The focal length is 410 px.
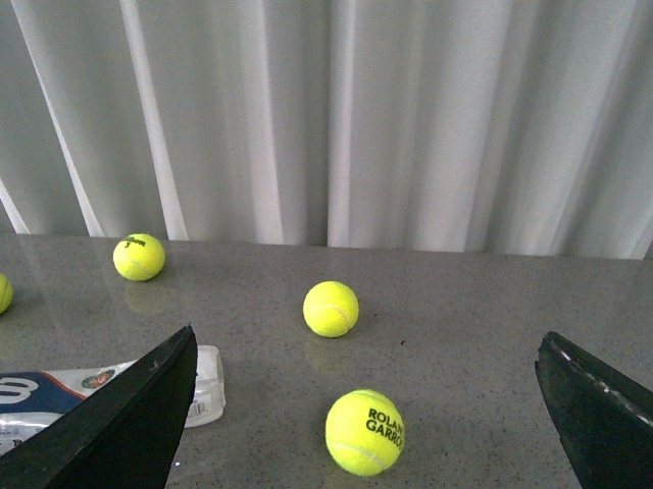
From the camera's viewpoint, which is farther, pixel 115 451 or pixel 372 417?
pixel 372 417

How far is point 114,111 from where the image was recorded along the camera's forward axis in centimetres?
62.8

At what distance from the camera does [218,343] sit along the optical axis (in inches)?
19.39

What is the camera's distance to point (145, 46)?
53.0 centimetres

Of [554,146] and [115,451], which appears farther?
[554,146]

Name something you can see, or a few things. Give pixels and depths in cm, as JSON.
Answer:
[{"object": "tennis can", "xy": [61, 387], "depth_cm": 35.0}, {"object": "table", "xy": [490, 306], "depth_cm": 57.2}]

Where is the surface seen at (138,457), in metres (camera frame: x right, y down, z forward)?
(-0.036, 0.039, 0.076)

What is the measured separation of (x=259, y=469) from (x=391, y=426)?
0.123 meters

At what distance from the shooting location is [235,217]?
73.0 centimetres

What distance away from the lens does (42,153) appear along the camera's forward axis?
2.181ft

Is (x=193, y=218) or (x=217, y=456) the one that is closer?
(x=217, y=456)

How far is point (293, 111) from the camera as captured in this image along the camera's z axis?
1.953 feet

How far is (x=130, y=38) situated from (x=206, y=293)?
14.01 inches

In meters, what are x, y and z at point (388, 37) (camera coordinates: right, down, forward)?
(0.082, -0.285, 0.540)

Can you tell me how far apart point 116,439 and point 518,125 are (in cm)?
68.6

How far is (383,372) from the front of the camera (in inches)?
18.10

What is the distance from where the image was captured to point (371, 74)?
1.827ft

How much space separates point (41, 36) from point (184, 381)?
64.9 cm
